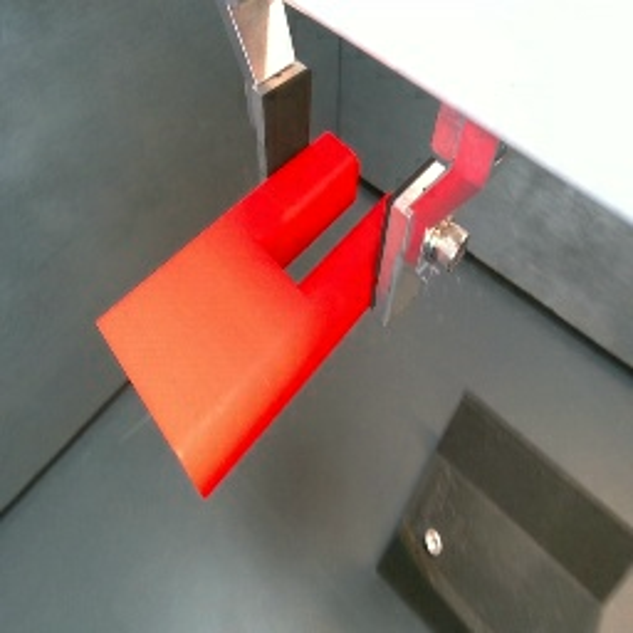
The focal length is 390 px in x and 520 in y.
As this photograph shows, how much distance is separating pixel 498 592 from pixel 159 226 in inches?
12.30

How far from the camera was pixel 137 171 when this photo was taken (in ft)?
0.990

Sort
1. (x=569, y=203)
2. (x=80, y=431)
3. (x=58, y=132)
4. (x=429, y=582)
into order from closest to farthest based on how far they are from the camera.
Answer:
1. (x=429, y=582)
2. (x=58, y=132)
3. (x=80, y=431)
4. (x=569, y=203)

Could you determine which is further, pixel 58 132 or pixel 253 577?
pixel 58 132

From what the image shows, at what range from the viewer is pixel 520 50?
2.48 inches

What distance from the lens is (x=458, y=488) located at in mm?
270

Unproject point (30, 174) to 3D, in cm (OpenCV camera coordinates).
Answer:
(-19.1, -7.5, 26.3)

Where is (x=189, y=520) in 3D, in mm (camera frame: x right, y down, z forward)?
(-83, 104, 266)

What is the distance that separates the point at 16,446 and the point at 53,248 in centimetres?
10.5

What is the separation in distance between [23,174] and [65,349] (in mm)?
94

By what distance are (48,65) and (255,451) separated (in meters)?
0.251

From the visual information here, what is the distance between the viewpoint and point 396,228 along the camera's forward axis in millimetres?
112

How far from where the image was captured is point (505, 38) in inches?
2.52

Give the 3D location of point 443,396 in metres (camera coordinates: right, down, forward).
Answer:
(0.108, 0.047, 0.309)

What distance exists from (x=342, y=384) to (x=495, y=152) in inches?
9.06

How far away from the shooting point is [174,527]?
0.264 m

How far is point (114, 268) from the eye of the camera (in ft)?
0.969

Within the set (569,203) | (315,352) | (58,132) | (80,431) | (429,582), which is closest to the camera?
(315,352)

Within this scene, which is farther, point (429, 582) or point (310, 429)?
point (310, 429)

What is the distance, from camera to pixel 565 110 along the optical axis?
6.1 centimetres

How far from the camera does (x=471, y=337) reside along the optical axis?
0.334m

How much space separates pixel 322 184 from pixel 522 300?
0.279 meters
